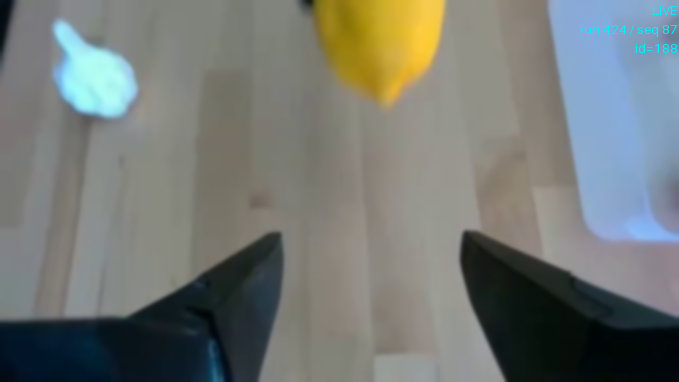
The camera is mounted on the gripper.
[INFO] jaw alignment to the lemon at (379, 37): right by 0.4 cm, then up by 6.3 cm
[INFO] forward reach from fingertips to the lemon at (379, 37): 3.6 cm
